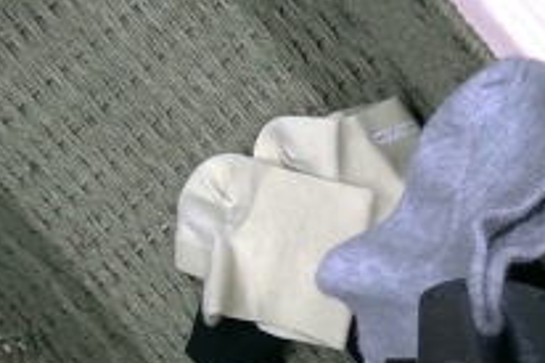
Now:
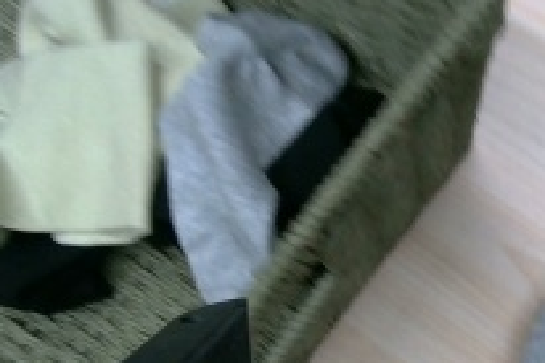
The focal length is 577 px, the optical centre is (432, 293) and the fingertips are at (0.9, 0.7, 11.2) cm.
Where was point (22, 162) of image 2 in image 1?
[250, 264]
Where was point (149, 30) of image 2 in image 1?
[370, 169]
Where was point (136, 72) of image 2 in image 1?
[360, 216]
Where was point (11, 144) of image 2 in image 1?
[244, 246]
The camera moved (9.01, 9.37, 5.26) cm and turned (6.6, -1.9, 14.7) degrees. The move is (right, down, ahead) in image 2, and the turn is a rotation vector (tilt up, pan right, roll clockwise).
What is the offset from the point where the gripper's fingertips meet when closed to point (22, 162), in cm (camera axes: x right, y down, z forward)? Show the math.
In image 1: (250, 264)
Lens distortion: small
Corrected for the turn = (250, 264) rotated by (-6.6, 1.9, -14.7) degrees = (277, 374)
Disparity in x = 277 - 22 = 255 px
Pixels from centre = 277 - 432 = -155 px
Depth = (focal length × move right - pixels from centre × move ahead) / disparity = (577 × 9.01 - (-155) × 5.26) / 255 = (5198.77 - (-815.3)) / 255 = 6014.07 / 255 = 23.6 cm
Right of the camera ≈ -17.0 cm
Down from the camera ≈ -5.4 cm
From the fingertips = (right, down, depth) - fingertips = (-17.0, -5.4, 23.6) - (0.9, 0.7, 11.2) = (-17.9, -6.1, 12.4) cm
Between the fingers? no
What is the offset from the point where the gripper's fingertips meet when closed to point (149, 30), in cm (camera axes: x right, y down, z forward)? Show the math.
In image 1: (370, 169)
Lens distortion: small
Corrected for the turn = (370, 169) rotated by (-6.6, 1.9, -14.7) degrees = (370, 254)
Disparity in y = 254 - 30 = 224 px
Pixels from centre = 254 - 293 = -39 px
Depth = (focal length × move down - pixels from centre × move ahead) / disparity = (577 × 9.37 - (-39) × 5.26) / 224 = (5406.49 - (-205.14)) / 224 = 5611.63 / 224 = 25.1 cm
Right of the camera = (x - centre x) × depth / focal length = (149 - 432) × 25.1 / 577 = -12.3 cm
Down from the camera = (y - centre y) × depth / focal length = (30 - 293) × 25.1 / 577 = -11.4 cm
From the fingertips = (right, down, depth) - fingertips = (-12.3, -11.4, 25.1) - (0.9, 0.7, 11.2) = (-13.2, -12.1, 13.9) cm
Between the fingers? no
